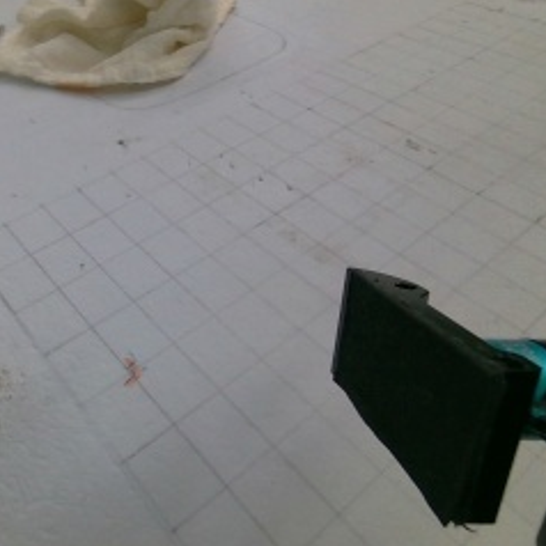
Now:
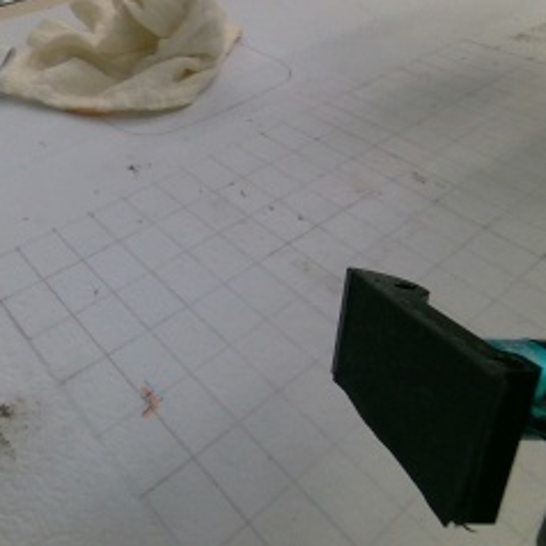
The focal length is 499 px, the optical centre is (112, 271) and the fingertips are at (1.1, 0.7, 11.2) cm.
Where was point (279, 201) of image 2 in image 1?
[268, 172]
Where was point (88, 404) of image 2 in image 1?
[71, 375]
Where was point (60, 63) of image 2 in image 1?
[50, 38]
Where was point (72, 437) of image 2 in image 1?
[55, 406]
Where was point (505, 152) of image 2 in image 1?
[503, 116]
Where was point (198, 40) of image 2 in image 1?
[188, 10]
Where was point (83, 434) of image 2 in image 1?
[66, 404]
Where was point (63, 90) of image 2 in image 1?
[52, 66]
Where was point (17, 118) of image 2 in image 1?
[7, 95]
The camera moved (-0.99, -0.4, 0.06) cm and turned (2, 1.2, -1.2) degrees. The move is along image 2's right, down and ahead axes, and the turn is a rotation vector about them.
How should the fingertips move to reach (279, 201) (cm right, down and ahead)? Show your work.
Same point in image 1: (268, 172)
Lens distortion: small
Corrected for the turn = (268, 172) rotated by (-2, -1.2, 1.2) degrees = (258, 194)
Shift in x = 258 − 279 = -21 px
Pixels from centre = 258 − 112 = 146 px
Depth = (focal length × move right − pixels from centre × move ahead) / shift = (499 × (-0.99) − 146 × 0.06) / (-21) = (-494.01 − 8.76) / (-21) = -502.77 / (-21) = 23.9 cm
Right of the camera = (x − centre x) × depth / focal length = (279 − 112) × 23.9 / 499 = 8.0 cm
Down from the camera = (y − centre y) × depth / focal length = (201 − 271) × 23.9 / 499 = -3.4 cm
From the fingertips = (right, down, depth) − fingertips = (8.0, -3.4, 23.9) − (1.1, 0.7, 11.2) = (6.9, -4.1, 12.7) cm
Between the fingers? no
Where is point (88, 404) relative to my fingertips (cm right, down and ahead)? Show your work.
Same point in image 1: (71, 375)
Lens distortion: small
Corrected for the turn = (71, 375) rotated by (-2, -1.2, 1.2) degrees = (58, 393)
Shift in x = 58 − 88 = -30 px
Pixels from centre = 58 − 112 = -54 px
Depth = (focal length × move right − pixels from centre × move ahead) / shift = (499 × (-0.99) − (-54) × 0.06) / (-30) = (-494.01 − (-3.24)) / (-30) = -490.77 / (-30) = 16.4 cm
Right of the camera = (x − centre x) × depth / focal length = (88 − 112) × 16.4 / 499 = -0.8 cm
Down from the camera = (y − centre y) × depth / focal length = (404 − 271) × 16.4 / 499 = 4.4 cm
From the fingertips = (right, down, depth) − fingertips = (-0.8, 4.4, 16.4) − (1.1, 0.7, 11.2) = (-1.9, 3.7, 5.2) cm
Between the fingers? no
